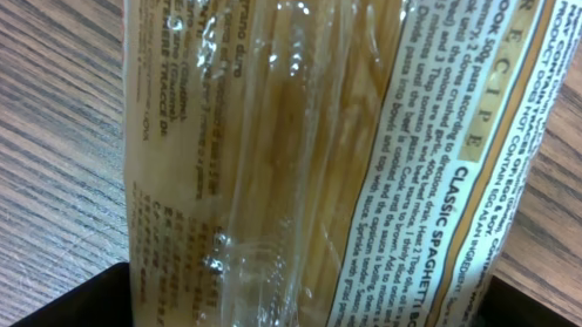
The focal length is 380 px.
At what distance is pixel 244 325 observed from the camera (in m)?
0.067

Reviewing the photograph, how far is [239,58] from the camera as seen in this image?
5.3 cm

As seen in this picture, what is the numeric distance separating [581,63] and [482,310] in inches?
2.36

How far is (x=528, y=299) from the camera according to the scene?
0.073 metres

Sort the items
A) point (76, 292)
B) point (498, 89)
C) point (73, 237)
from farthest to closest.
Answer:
point (73, 237) → point (76, 292) → point (498, 89)

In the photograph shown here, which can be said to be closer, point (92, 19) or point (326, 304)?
point (326, 304)

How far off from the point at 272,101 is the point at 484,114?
0.099 feet

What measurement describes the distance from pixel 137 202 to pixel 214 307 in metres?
0.022

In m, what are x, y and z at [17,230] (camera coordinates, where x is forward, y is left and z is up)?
(0.103, 0.072, -0.018)

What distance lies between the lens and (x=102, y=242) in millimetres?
104

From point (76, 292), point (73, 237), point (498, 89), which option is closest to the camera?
point (498, 89)

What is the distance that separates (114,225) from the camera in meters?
0.102

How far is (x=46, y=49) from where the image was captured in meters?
0.086

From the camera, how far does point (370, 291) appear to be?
0.204 feet

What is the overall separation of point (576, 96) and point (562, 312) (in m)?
0.064

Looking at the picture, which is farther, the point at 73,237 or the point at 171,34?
the point at 73,237

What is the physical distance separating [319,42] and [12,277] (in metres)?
0.110

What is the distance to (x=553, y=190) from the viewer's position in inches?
3.75

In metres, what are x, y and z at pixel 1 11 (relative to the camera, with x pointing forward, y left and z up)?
(0.083, 0.063, 0.033)

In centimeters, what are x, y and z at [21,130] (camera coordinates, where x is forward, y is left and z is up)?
(9.3, 6.5, 0.8)

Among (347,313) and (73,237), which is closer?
(347,313)

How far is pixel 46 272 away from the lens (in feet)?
0.352
